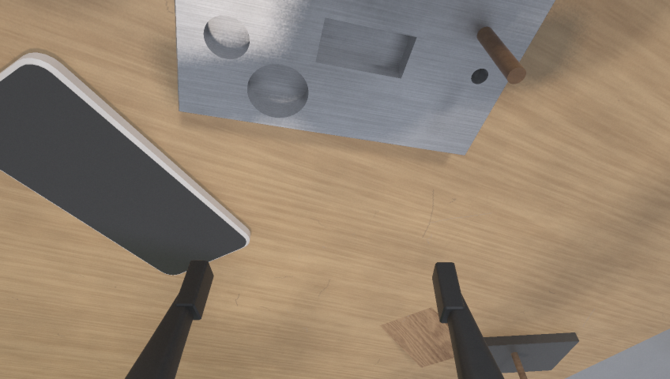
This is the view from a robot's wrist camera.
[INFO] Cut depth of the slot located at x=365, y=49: 0.01 meters
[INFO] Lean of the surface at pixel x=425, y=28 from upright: 90°
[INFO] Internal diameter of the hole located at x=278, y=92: 0.03 meters
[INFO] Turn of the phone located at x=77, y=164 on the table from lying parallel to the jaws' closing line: 63°
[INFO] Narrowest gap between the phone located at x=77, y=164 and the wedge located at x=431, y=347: 0.17 meters
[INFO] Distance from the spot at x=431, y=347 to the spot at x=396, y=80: 0.29 meters
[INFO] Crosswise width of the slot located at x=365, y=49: 0.02 meters
